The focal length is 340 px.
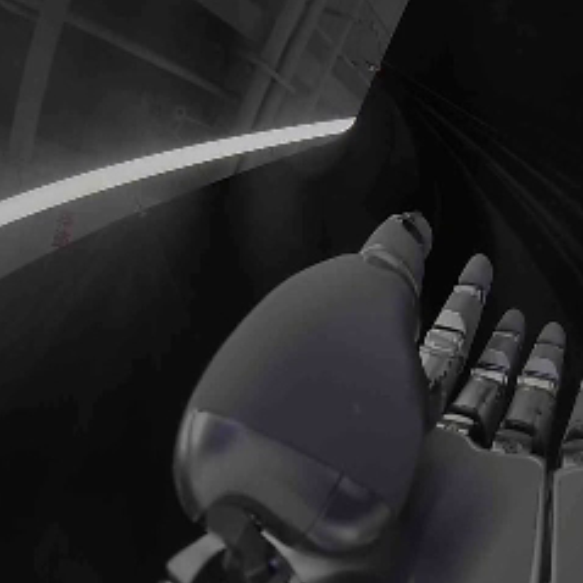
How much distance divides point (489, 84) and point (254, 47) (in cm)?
174.1

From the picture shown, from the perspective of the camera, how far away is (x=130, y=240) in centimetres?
85.2

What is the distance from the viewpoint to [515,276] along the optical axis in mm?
824

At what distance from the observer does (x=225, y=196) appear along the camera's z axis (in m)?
1.041

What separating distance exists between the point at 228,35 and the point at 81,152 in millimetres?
1157

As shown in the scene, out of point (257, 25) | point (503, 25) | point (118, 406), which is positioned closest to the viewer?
point (118, 406)

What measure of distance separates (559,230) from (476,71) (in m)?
0.621

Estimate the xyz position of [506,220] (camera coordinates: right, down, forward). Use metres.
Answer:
(0.671, -0.166, 0.895)

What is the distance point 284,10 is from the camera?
6.767ft

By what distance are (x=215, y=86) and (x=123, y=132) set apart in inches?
27.30

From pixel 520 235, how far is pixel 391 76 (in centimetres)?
86.2

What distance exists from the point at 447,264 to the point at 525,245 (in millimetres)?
254

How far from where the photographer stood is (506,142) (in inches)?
38.32

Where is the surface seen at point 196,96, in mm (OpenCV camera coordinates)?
(-706, -1050, 2157)

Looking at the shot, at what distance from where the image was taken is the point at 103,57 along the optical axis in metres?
1.672

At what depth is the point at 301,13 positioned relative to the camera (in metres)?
2.096

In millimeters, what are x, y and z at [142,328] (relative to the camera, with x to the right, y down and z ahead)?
(-350, 75, 765)

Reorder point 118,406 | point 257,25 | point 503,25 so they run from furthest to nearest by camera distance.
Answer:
1. point 257,25
2. point 503,25
3. point 118,406

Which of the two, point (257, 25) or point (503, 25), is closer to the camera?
point (503, 25)

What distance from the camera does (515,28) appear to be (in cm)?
89.4

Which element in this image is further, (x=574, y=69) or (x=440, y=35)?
(x=440, y=35)

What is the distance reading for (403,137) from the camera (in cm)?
123.0
